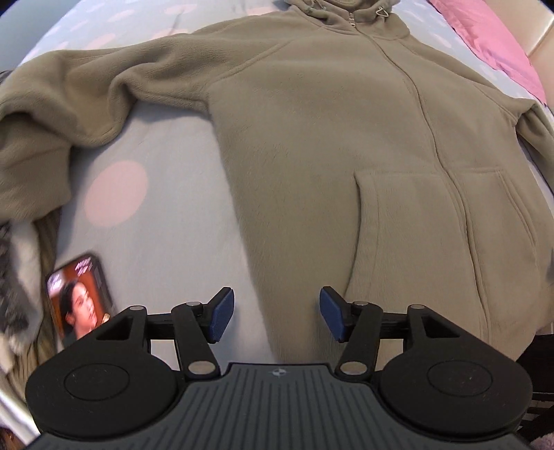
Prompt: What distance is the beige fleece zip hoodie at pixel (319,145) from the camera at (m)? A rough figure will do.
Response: Approx. 0.21 m.

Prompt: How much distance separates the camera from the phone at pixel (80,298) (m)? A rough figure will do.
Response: Approx. 0.16 m.

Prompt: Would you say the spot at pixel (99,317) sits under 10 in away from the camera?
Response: Yes.

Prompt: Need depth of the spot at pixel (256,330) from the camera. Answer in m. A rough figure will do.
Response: Approx. 0.18 m.

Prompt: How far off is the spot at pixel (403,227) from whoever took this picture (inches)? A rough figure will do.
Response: Approx. 8 in.

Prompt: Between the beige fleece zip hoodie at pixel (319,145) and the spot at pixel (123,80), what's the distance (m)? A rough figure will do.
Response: Approx. 0.22 m.

